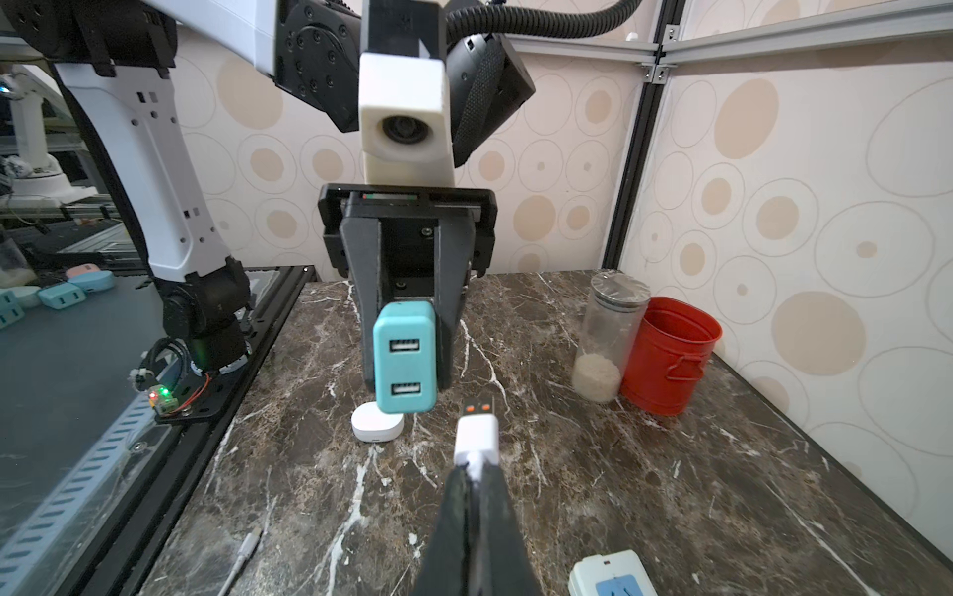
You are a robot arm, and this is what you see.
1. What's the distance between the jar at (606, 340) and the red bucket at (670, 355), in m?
0.075
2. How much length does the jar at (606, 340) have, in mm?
162
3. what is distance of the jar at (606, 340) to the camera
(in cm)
41.1
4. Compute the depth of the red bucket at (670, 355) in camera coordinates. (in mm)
399
